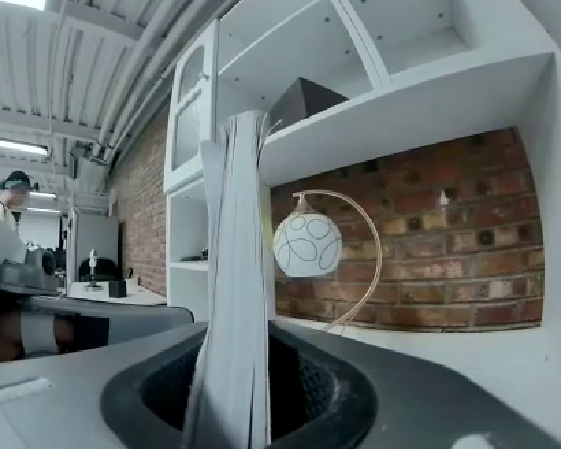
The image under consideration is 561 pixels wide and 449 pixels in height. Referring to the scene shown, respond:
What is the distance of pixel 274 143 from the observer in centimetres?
40.1

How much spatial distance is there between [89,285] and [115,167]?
259.5 centimetres

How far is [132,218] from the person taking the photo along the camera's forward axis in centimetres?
190.2

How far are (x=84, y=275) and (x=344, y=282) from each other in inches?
105.40

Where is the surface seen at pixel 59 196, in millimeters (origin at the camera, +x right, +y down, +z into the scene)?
(-4615, -562, 2869)

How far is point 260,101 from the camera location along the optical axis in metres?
0.682

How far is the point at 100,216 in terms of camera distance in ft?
6.389

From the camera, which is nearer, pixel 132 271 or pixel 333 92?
pixel 333 92

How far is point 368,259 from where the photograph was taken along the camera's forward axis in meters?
0.562

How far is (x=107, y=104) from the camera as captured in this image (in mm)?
1837

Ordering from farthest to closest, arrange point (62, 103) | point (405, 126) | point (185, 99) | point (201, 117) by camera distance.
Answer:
point (62, 103) > point (185, 99) > point (201, 117) > point (405, 126)

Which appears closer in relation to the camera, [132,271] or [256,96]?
[256,96]

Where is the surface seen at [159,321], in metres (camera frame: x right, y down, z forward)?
(-0.072, 0.061, 0.107)

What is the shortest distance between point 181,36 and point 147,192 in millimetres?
1348

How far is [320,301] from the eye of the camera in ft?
2.079

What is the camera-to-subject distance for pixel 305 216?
14.78 inches

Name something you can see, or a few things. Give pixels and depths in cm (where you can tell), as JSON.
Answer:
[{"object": "brick wall", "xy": [450, 232]}, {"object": "globe lamp", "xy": [307, 247], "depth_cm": 35.0}, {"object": "book", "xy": [237, 274]}]

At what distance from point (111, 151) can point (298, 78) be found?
10.446ft
